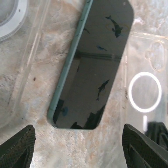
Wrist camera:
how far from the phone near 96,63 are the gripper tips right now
about 6.8 cm

